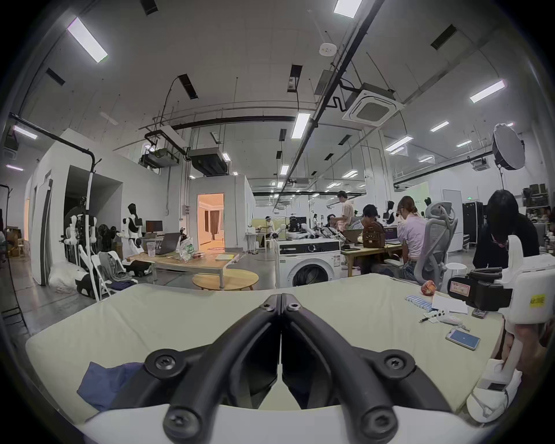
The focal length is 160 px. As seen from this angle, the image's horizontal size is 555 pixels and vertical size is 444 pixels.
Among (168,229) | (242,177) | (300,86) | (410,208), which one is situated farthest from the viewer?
(242,177)

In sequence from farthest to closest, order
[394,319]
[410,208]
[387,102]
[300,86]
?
[300,86]
[387,102]
[410,208]
[394,319]

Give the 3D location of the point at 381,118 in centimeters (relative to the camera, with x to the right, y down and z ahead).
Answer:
(227.8, -227.5, 267.4)

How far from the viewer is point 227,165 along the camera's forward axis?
260.00 inches

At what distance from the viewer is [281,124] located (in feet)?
19.724

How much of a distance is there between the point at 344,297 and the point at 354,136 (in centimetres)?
797.7

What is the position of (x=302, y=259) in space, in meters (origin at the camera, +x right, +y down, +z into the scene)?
(0.220, 0.323, 1.421)

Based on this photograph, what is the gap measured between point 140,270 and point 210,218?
399.3 centimetres

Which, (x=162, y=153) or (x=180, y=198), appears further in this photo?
(x=180, y=198)

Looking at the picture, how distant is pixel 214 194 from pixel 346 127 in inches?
245.04

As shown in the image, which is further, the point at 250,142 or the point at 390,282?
the point at 250,142

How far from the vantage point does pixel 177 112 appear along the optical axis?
14.120 feet

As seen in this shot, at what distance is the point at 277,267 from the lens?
144.7 cm

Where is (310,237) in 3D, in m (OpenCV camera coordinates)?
(0.375, 0.169, 1.840)

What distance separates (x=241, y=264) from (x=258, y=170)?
5843 millimetres

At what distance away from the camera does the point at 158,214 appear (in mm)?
4747

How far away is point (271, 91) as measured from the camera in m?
4.063

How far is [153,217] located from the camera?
452.6 centimetres

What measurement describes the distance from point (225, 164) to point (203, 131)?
1.946 metres

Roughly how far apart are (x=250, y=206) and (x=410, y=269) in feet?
21.586

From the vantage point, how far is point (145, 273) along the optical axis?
2.654 metres

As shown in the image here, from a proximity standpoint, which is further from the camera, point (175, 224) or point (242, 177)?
point (242, 177)

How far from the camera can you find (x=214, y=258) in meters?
1.316
